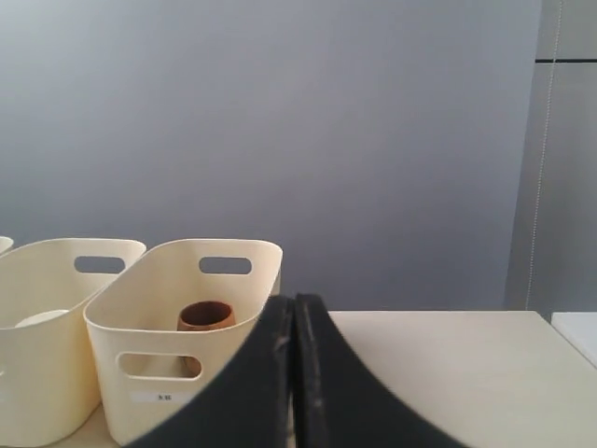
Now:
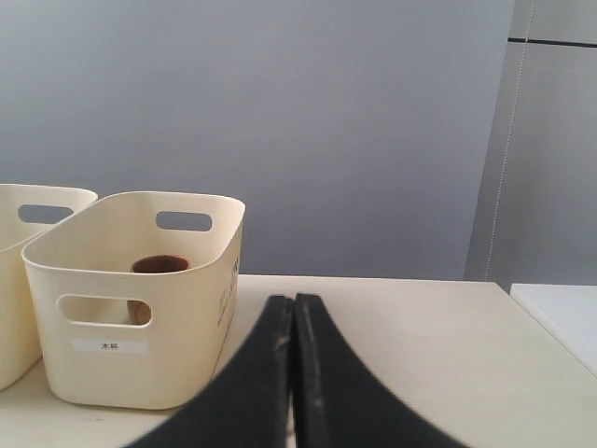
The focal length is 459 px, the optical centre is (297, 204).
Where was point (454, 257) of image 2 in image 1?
[493, 281]
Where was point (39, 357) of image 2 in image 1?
[98, 404]
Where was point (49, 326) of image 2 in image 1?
[110, 380]
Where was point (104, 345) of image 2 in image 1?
[159, 397]
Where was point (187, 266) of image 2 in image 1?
[230, 312]
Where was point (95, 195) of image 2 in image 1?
[143, 246]
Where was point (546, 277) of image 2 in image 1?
[590, 298]
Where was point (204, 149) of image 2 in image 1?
[240, 187]
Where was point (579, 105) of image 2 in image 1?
out of view
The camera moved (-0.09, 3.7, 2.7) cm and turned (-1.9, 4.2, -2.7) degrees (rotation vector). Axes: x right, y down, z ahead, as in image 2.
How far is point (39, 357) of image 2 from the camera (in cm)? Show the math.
Match in image 1: (98, 404)
Lens distortion: small
Without the rotation = (98, 404) rotated by (1.9, -4.2, 2.7) degrees = (51, 382)
Disparity in y = 382 − 357 = 25 px
Pixels from centre = 382 − 204 = 178 px
Depth = (focal length × move down − pixels from centre × move ahead) ÷ disparity = (459 × 3.7 − 178 × 2.7) ÷ 25 = (1698.3 − 480.6) ÷ 25 = 1217.7 ÷ 25 = 48.7 cm
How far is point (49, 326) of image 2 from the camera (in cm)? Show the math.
Match in image 1: (110, 380)
Lens distortion: small
Without the rotation = (110, 380) rotated by (1.9, -4.2, 2.7) degrees = (64, 358)
Disparity in y = 358 − 326 = 32 px
Pixels from centre = 358 − 204 = 154 px
Depth = (focal length × move down − pixels from centre × move ahead) ÷ disparity = (459 × 3.7 − 154 × 2.7) ÷ 32 = (1698.3 − 415.8) ÷ 32 = 1282.5 ÷ 32 = 40.1 cm
